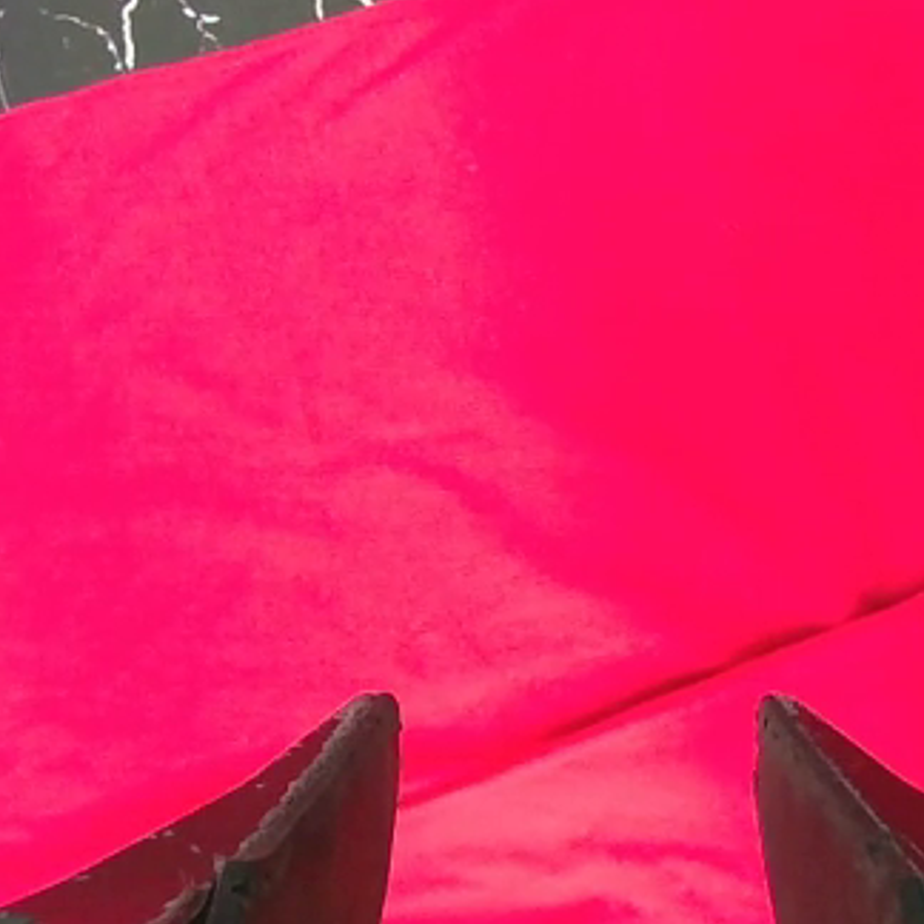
For alignment with the red cloth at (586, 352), what lateral step should the arm take? right 0.4 cm
How far off is the red cloth from whoever took this picture? 31.0 cm
